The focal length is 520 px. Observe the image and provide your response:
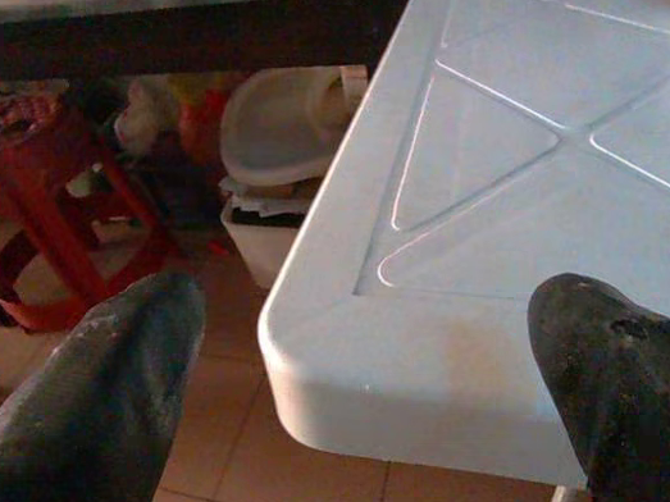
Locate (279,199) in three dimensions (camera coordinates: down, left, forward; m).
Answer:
(-0.089, 0.097, 0.916)

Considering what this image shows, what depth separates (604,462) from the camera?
2.98 inches

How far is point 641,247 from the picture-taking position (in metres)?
0.156

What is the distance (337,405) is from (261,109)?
0.990 metres

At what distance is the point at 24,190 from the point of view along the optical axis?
2.783ft

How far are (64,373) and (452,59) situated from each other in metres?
0.256

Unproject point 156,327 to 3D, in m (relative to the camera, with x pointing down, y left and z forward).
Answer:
(0.011, 0.026, 0.076)

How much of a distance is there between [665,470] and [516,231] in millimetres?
112

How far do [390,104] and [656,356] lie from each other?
0.196 m

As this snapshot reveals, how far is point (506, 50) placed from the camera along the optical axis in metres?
0.272

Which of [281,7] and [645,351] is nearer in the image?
[645,351]

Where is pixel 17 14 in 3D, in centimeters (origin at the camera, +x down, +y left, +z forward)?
(-24.3, 32.7, 54.3)

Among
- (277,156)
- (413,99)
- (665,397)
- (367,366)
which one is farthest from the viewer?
(277,156)

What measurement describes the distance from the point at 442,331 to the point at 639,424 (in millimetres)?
73

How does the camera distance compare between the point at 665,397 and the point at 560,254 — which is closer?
the point at 665,397

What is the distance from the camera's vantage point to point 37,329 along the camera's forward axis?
3.304 feet

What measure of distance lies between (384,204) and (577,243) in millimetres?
65

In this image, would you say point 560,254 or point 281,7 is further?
point 281,7

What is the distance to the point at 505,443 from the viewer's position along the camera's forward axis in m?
0.123

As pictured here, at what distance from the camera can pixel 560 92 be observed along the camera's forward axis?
0.764 ft

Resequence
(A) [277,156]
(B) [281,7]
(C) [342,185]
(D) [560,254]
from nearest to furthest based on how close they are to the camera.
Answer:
(D) [560,254]
(C) [342,185]
(B) [281,7]
(A) [277,156]

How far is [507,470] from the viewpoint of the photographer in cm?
12.6

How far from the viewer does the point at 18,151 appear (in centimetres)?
84.4
